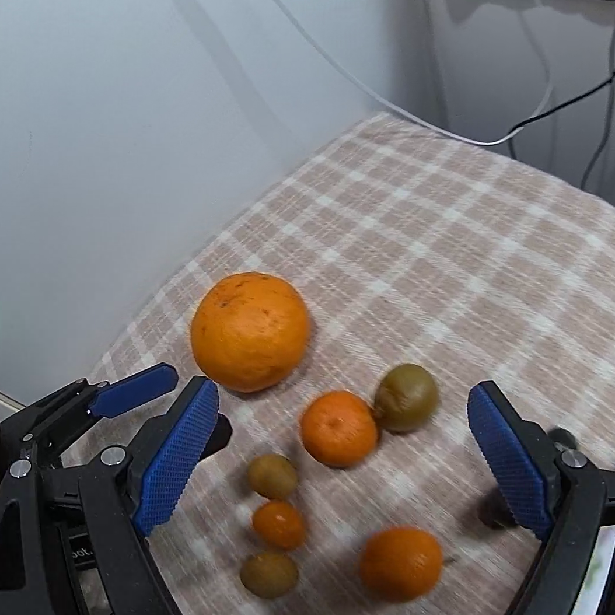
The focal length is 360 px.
Operator: For an arm entering from the left edge of the camera's view, which of the greenish fruit at pixel (406, 397) or the tiny mandarin at pixel (278, 524) is first in line?
Robot: the tiny mandarin
Operator: Imagine wiping the image blank with a sideways stroke beginning at the left border. Does the greenish fruit at pixel (406, 397) vanish ahead of the centre point?
Robot: no
Operator: After applying np.flipud to the image, which would appear lower, the greenish fruit at pixel (406, 397) or the tiny mandarin at pixel (278, 524)?
Robot: the greenish fruit
Operator: Which side edge, right or left, could the checked cloth at pixel (484, 269) reach with the shorter sideways trip?
Robot: right
